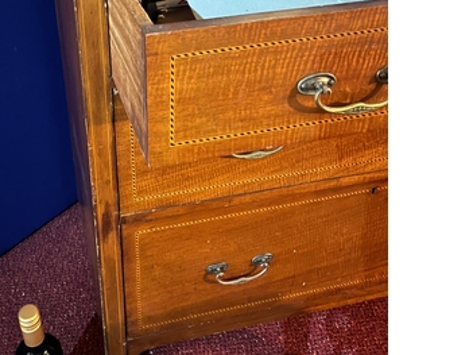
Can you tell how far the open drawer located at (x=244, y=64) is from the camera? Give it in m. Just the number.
1.363
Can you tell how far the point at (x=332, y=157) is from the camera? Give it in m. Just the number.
1.744
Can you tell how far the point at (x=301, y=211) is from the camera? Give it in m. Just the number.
1.824
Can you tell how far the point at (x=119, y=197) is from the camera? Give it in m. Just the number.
1.717
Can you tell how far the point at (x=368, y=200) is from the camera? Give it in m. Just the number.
1.849
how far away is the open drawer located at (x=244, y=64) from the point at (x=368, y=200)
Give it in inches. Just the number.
24.6
